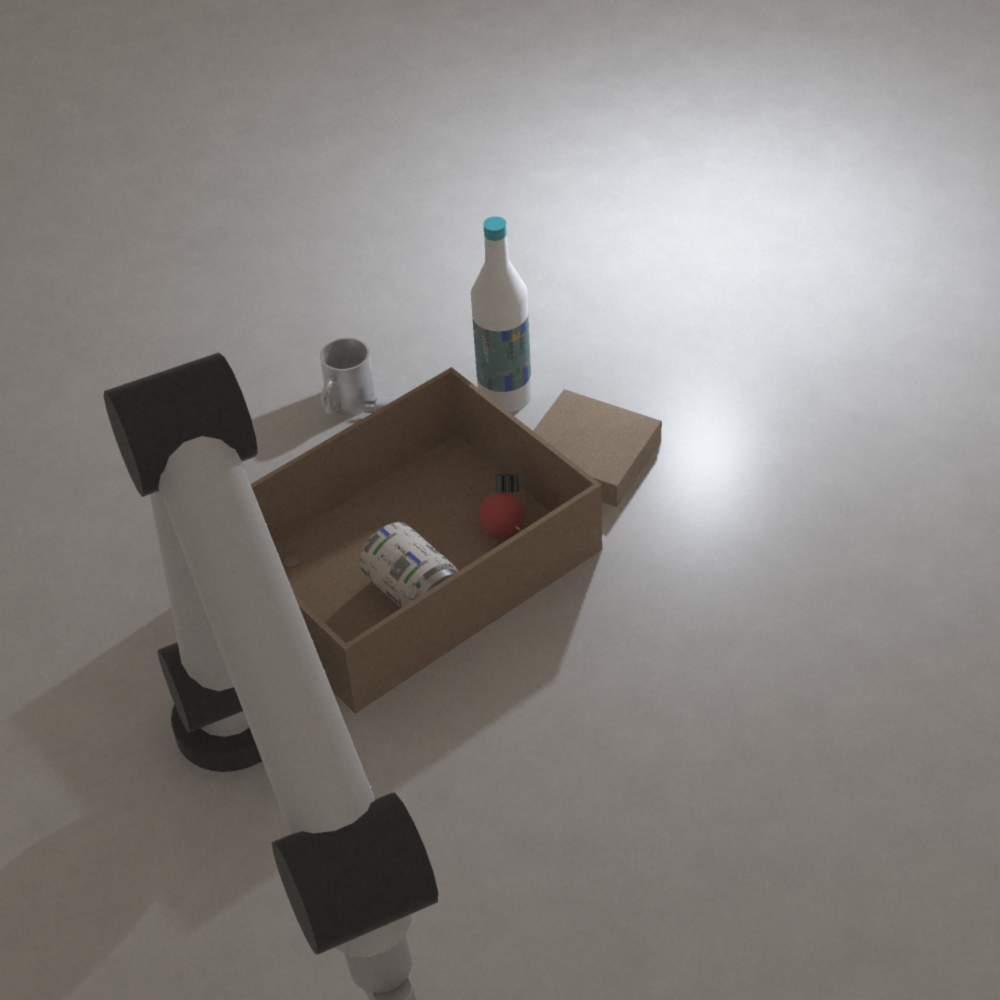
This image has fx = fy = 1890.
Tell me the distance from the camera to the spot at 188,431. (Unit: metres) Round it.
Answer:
About 1.7 metres.
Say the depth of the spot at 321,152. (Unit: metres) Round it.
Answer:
About 3.1 metres.
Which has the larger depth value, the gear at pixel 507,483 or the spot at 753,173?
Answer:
The spot at 753,173.
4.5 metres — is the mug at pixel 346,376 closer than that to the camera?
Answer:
Yes.
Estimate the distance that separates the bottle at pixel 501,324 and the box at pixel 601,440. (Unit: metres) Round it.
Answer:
About 0.2 metres.
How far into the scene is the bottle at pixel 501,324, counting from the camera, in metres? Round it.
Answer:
About 2.5 metres.
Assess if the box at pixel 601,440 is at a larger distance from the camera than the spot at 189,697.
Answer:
Yes.
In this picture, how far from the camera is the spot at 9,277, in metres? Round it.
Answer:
About 2.9 metres.
